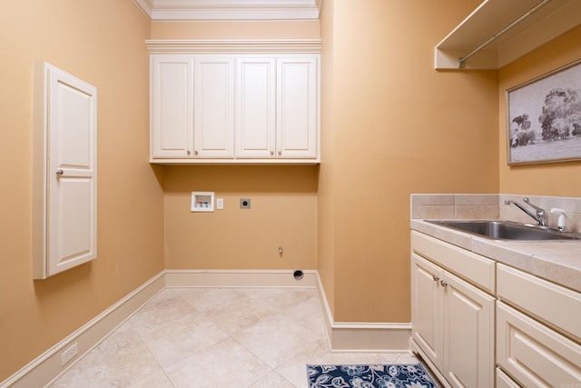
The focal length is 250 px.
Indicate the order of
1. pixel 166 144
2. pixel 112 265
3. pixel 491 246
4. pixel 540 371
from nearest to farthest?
pixel 540 371 < pixel 491 246 < pixel 112 265 < pixel 166 144

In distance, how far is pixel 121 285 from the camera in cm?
213

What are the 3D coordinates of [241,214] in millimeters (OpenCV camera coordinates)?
(-570, 241, 2896)

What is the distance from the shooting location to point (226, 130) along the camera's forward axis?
8.34 ft

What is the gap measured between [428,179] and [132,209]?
2467 millimetres

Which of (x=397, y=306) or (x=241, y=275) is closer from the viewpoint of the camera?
(x=397, y=306)

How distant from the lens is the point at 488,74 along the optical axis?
5.69ft

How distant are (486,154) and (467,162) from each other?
0.14 meters

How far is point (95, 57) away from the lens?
1.86 metres

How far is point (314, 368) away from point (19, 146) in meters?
2.12

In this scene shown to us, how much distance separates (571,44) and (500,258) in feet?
4.17

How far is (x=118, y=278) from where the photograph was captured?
210cm

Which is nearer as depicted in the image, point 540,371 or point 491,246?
point 540,371

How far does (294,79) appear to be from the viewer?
253cm

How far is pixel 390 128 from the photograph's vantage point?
174 cm

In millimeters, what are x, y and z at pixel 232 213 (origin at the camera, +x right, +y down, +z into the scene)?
(-664, 230, 2895)

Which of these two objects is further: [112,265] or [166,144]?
[166,144]

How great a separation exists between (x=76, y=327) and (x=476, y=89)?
315 cm

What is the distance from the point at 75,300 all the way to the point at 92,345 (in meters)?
0.38

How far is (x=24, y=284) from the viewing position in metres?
1.36

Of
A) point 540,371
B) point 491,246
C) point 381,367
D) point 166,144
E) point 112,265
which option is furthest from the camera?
point 166,144

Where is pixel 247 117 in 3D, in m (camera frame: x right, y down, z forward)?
(-0.44, -0.77, 2.55)

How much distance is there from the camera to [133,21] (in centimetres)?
236
